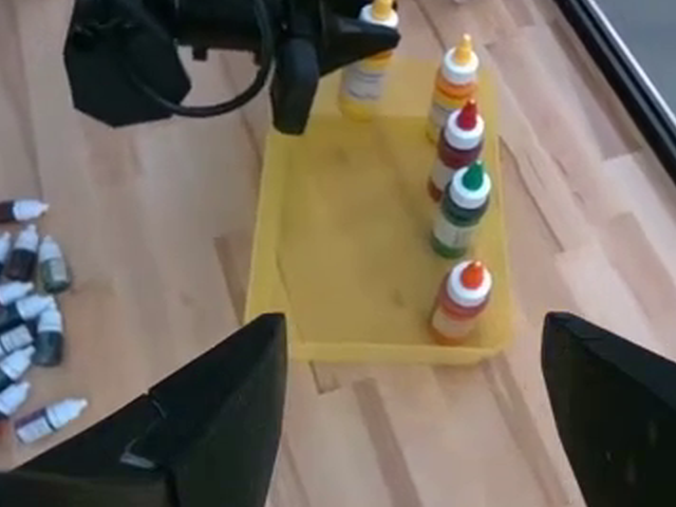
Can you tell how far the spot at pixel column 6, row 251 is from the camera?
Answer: 509 millimetres.
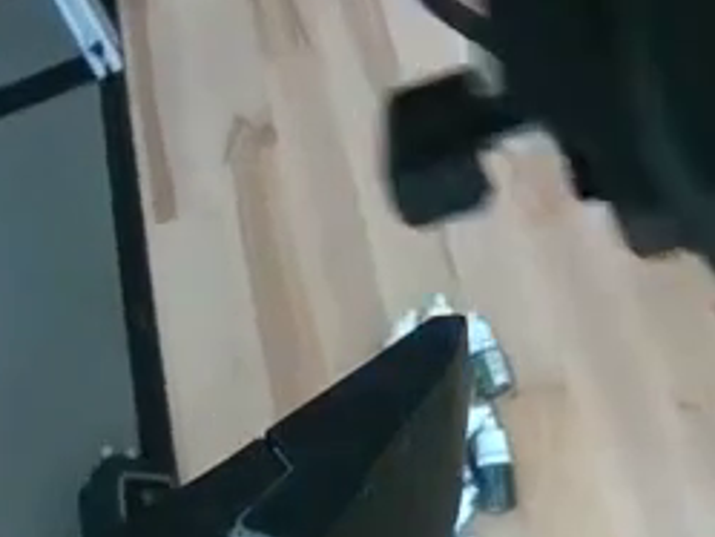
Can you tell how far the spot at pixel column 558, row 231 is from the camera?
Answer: 526 millimetres.
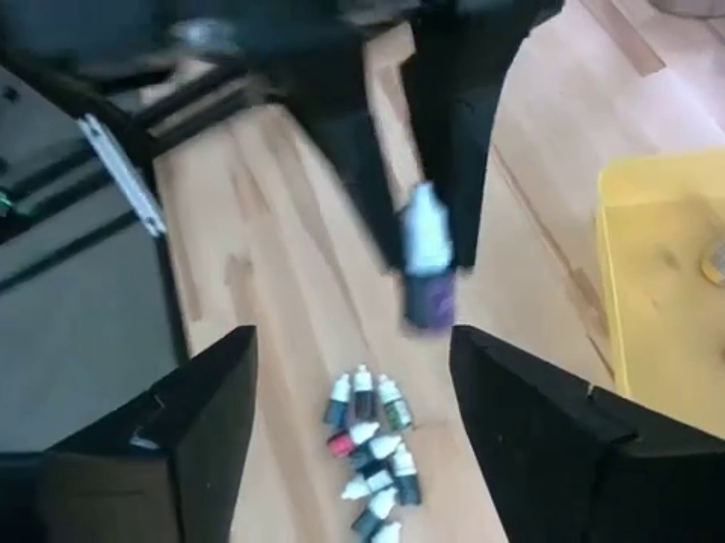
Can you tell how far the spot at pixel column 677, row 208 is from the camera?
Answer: 431 millimetres.
